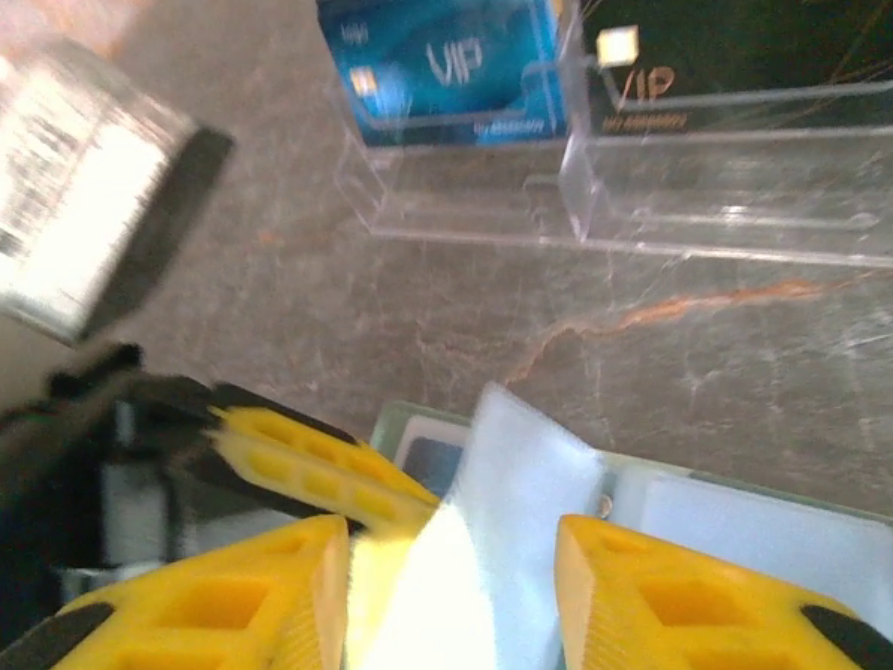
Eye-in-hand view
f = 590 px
In the plane at right angles to the fingers, the tool must move to align with the black VIP credit card seen at x=717, y=51 by 2.8 inches right and 2.8 inches up.
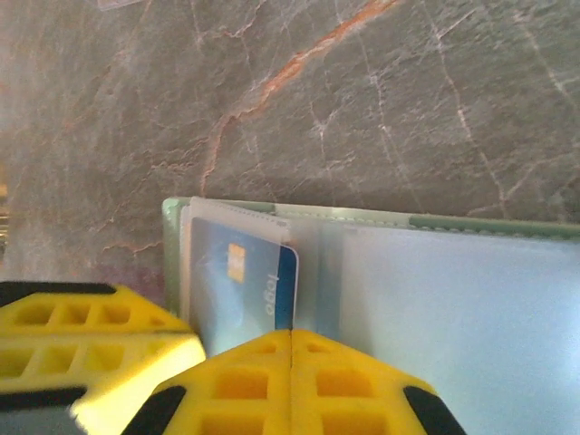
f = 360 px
In the plane at right angles to the fingers, the tool must move to align with the blue card by 0.6 inches left and 0.3 inches up.
